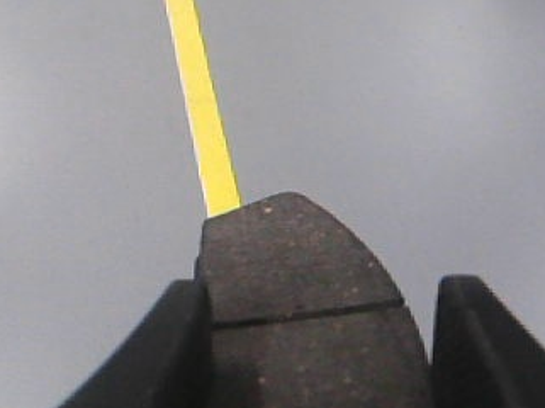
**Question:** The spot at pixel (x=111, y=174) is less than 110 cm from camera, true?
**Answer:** no

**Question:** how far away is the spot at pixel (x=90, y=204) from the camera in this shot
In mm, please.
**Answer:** The camera is 1343 mm from the spot at pixel (x=90, y=204).

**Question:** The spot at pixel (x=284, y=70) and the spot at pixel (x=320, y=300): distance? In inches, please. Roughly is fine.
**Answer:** Just about 56 in.

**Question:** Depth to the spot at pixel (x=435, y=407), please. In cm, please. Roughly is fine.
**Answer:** About 13 cm from the camera.

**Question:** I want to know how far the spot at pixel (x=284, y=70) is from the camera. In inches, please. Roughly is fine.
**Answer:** 61 in or so.

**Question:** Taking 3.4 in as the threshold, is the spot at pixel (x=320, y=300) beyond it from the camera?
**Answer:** yes

